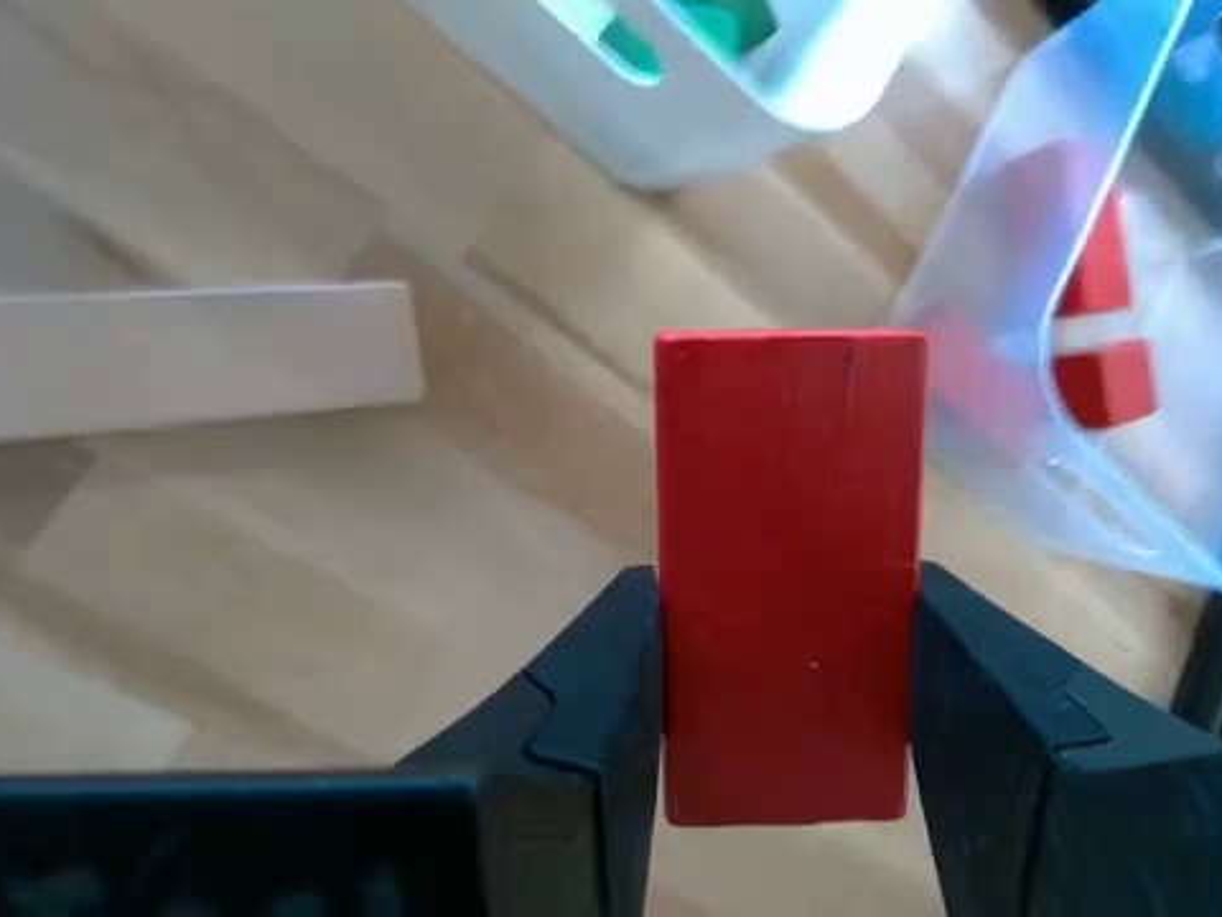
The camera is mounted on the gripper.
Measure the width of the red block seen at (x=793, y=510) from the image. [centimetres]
Roughly 3.0 cm
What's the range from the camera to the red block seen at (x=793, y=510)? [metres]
Roughly 0.093 m
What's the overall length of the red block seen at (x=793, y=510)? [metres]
Roughly 0.058 m
